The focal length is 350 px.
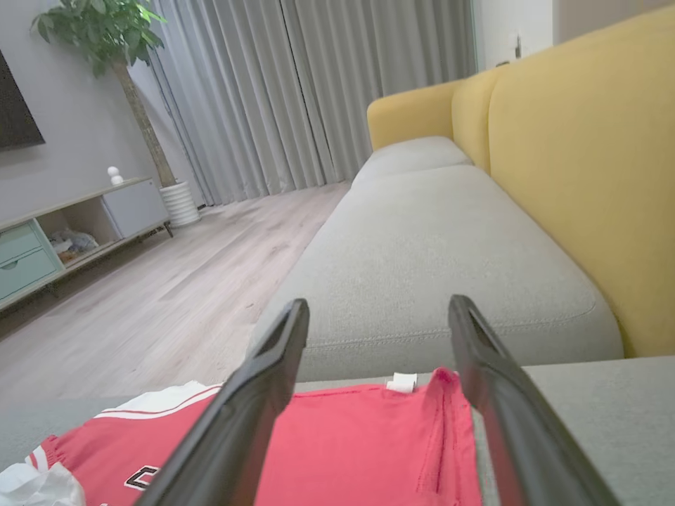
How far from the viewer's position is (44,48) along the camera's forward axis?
2589 millimetres

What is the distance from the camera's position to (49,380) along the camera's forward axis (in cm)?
129.9

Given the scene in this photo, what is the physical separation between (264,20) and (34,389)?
328.2 centimetres

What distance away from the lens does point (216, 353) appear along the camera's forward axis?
3.860ft

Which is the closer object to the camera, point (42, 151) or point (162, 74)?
point (42, 151)

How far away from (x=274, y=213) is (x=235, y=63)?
156.1 cm

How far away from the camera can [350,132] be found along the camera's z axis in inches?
138.10

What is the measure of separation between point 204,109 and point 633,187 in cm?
391.1

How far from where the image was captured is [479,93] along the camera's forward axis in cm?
140.0

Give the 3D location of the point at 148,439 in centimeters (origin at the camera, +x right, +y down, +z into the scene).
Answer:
(-18.6, 18.3, 34.1)

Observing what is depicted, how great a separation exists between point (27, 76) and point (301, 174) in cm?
213.4

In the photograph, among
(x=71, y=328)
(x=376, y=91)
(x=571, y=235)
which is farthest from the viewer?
(x=376, y=91)

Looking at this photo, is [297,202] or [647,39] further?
[297,202]

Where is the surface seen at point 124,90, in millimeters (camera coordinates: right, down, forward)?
(-1677, -1285, 2982)

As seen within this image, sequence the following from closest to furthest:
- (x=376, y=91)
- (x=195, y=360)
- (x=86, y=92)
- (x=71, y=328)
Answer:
(x=195, y=360)
(x=71, y=328)
(x=86, y=92)
(x=376, y=91)

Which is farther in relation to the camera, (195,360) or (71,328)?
(71,328)

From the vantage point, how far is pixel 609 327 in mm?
417

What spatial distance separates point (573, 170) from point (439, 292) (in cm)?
33.7

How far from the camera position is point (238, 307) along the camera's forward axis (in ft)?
4.84

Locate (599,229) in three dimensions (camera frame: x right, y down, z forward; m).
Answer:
(0.398, -0.038, 0.490)

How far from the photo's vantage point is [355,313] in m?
0.52

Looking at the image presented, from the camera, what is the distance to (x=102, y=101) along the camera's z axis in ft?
9.78

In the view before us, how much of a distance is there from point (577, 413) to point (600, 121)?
43.8 cm
